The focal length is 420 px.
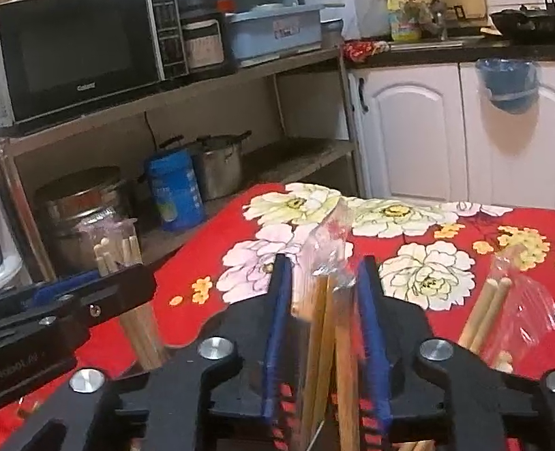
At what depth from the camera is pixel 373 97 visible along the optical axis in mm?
1431

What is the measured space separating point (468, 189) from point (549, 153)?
0.330m

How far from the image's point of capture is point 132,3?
0.851 m

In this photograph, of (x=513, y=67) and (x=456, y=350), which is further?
(x=513, y=67)

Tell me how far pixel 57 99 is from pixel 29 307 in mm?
774

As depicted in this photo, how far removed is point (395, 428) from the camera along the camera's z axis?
2.67 inches

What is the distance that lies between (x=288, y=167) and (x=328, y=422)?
48.98 inches

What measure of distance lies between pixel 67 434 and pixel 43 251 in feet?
2.821

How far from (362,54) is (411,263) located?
1.116m

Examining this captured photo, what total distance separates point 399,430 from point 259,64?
1270 millimetres

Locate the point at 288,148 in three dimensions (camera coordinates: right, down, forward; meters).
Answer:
(0.040, -0.300, 1.609)

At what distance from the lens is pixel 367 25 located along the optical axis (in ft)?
5.458

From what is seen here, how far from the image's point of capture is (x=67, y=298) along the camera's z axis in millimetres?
158

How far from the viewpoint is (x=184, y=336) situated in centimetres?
42.9

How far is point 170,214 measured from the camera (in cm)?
104.6

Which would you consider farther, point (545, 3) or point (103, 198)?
point (545, 3)

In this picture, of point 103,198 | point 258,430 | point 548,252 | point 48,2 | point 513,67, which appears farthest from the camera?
point 513,67

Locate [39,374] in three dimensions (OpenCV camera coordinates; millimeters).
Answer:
(-84, 54, 123)

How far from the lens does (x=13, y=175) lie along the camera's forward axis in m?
0.717

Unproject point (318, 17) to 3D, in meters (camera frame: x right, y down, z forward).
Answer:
(0.134, -0.738, 1.357)

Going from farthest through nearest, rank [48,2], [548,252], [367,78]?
[367,78] > [48,2] > [548,252]

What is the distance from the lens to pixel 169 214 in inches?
41.19

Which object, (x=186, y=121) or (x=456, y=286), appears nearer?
(x=456, y=286)
